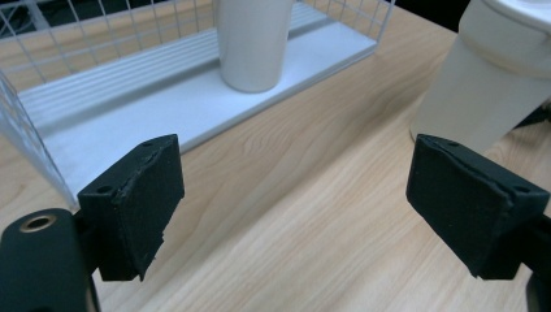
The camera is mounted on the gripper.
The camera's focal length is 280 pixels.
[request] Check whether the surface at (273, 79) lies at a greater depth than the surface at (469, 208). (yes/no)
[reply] Yes
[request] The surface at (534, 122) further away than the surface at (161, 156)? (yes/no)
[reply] Yes
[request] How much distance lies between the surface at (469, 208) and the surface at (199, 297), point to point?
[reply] Roughly 0.166 metres.
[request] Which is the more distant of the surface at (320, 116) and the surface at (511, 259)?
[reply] The surface at (320, 116) is further away.
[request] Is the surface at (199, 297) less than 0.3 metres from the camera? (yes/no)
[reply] Yes
